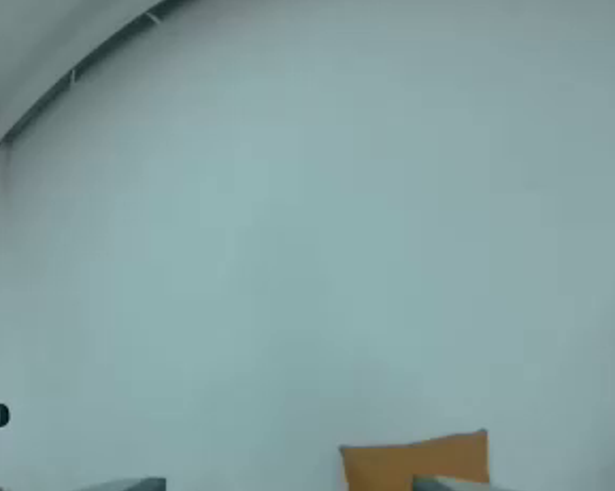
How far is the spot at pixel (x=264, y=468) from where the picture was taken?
I'd estimate 32.8 inches.
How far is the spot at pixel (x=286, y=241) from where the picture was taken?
I'd estimate 38.0 inches.
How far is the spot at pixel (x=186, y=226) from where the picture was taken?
I'd estimate 42.6 inches.
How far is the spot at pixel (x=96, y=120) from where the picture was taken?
I'd estimate 53.2 inches.
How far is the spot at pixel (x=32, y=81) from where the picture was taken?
I'd estimate 50.9 inches.
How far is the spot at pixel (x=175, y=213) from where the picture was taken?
I'd estimate 43.5 inches.
